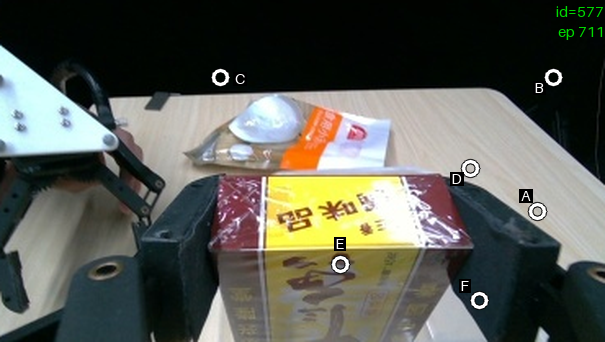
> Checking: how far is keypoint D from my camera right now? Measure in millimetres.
414 millimetres
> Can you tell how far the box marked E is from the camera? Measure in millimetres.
80 millimetres
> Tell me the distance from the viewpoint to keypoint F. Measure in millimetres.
79 millimetres
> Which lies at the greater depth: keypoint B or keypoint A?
keypoint B
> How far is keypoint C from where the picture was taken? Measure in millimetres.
819 millimetres
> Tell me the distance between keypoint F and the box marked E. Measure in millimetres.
31 millimetres
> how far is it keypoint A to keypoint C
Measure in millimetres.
676 millimetres
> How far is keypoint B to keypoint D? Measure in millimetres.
1124 millimetres
